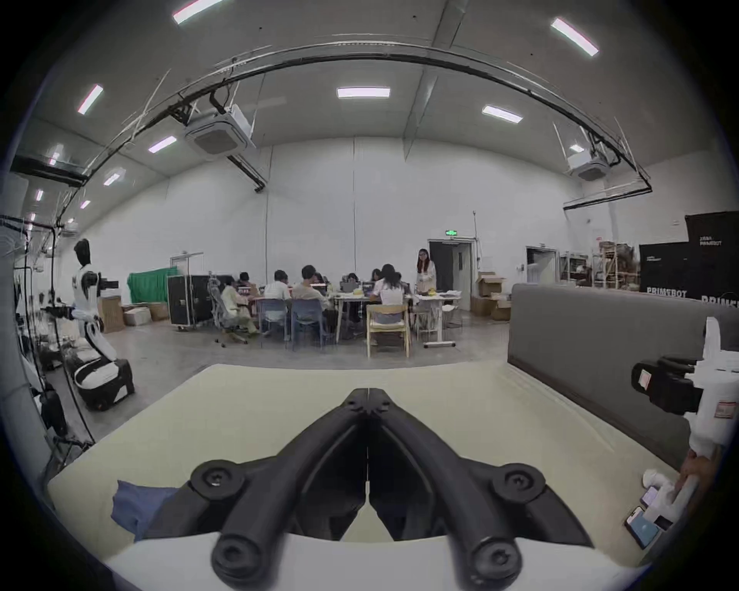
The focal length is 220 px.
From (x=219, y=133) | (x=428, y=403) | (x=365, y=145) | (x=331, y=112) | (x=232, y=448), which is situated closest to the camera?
(x=232, y=448)

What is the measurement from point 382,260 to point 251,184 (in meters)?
4.71

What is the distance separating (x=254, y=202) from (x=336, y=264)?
10.555ft

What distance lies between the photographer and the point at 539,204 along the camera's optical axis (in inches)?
238.89

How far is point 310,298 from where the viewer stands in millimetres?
2933

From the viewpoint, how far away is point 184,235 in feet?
18.17

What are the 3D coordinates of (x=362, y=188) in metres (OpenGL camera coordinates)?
(-0.217, 3.076, -5.761)

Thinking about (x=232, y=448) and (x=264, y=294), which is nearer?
(x=232, y=448)

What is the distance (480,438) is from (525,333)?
30.23 inches

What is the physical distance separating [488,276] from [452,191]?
276.6cm

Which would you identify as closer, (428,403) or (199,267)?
(428,403)

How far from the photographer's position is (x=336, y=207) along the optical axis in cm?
577.1

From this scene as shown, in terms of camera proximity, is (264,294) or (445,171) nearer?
(264,294)

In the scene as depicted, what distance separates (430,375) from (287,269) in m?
5.51

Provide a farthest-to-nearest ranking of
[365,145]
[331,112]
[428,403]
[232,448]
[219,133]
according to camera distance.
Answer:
[365,145]
[331,112]
[219,133]
[428,403]
[232,448]

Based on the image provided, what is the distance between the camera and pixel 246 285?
404.8 cm

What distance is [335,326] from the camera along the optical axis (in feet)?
11.88

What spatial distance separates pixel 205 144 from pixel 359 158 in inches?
176.26

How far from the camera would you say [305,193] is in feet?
18.67

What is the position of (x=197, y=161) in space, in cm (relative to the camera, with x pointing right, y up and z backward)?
(-605.2, 474.5, -509.8)

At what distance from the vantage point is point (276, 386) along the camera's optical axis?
103.8 centimetres

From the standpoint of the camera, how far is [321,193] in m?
5.71

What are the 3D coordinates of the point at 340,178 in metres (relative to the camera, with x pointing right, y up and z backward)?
(-0.863, 3.403, -5.704)
